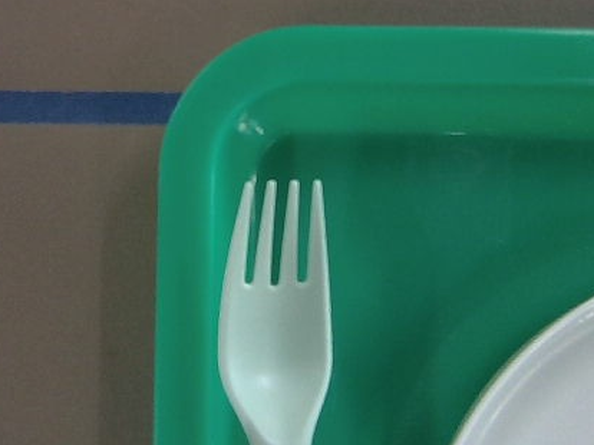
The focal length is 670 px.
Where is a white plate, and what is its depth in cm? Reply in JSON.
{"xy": [591, 415], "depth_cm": 18.3}
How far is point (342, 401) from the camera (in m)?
0.19
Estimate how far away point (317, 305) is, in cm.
16.1
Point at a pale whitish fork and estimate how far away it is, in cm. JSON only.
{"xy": [274, 315], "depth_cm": 15.8}
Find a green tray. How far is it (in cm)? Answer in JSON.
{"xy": [190, 257], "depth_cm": 16.6}
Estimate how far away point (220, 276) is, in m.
0.17
